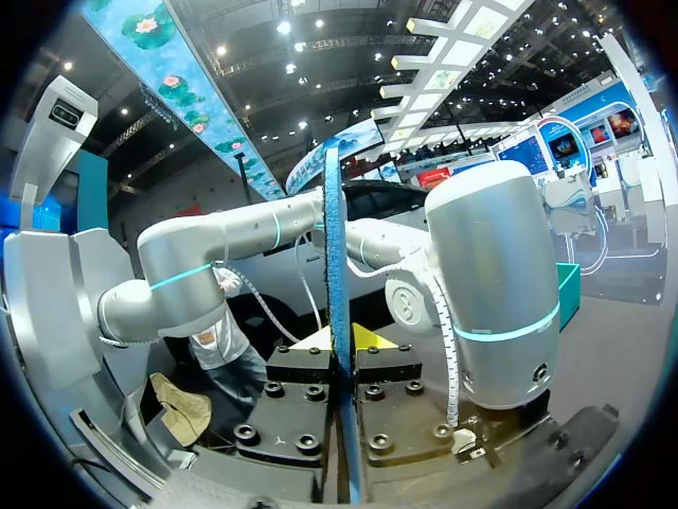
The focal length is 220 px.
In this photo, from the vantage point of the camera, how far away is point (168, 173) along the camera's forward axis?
5273mm

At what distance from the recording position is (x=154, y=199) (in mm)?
5185

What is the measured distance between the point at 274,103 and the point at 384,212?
183.95 inches

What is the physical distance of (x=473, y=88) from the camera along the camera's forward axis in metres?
5.39

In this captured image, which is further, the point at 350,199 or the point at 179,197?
the point at 179,197

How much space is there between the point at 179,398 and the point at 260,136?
666.9 cm

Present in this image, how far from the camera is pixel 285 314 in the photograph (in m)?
2.57

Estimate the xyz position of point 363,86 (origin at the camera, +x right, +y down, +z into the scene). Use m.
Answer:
(0.567, -4.453, 5.187)

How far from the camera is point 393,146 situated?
7105 millimetres

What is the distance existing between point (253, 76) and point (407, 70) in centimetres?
406.4

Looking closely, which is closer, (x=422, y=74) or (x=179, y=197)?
(x=422, y=74)

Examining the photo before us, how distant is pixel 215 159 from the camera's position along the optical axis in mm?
5736

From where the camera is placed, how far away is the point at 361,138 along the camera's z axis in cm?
639.0

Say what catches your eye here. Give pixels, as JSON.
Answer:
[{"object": "insole", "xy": [334, 265]}]

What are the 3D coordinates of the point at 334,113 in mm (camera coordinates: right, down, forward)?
(-294, -4025, 6106)

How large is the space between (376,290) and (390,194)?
48.45 inches

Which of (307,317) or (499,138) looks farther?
(499,138)

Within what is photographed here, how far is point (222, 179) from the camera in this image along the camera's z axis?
228.49 inches
